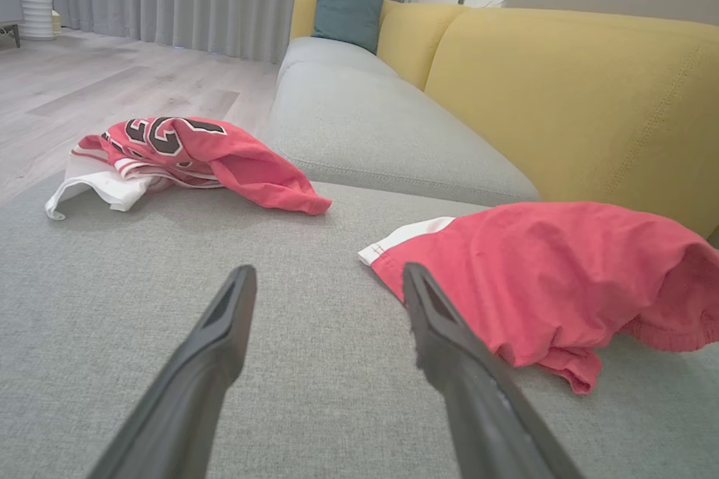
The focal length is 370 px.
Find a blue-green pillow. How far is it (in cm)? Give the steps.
Position in the image: (348, 4)
Edges: (315, 8), (379, 17)
Size in pixels = √((379 − 315)² + (17 − 8)²) = 65 px
True size ≈ 44.0 cm
Distance = focal length × true size / size in pixels = 370 × 44.0 / 65 = 250.5 cm
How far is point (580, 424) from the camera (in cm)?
22.3
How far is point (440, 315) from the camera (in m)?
0.084
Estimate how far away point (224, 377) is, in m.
0.078
